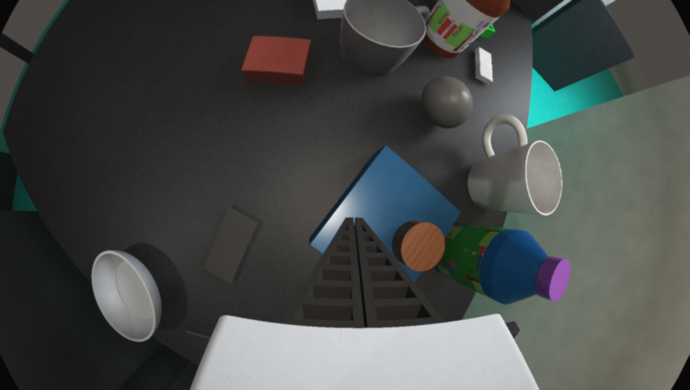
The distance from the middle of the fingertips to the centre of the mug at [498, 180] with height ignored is 0.19 meters.
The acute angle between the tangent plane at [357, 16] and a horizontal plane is 84°.
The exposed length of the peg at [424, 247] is 0.02 meters.
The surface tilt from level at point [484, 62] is 1°.
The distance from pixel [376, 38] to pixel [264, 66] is 0.13 meters.
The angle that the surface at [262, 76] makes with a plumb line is 0°.
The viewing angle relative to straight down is 9°.
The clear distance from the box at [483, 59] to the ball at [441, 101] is 0.07 meters.
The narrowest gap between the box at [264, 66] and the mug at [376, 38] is 0.03 meters.
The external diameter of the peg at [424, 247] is 0.04 meters.
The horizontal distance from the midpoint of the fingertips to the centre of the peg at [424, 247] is 0.07 meters.
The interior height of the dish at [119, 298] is 0.03 meters.
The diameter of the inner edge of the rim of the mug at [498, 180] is 0.07 meters.
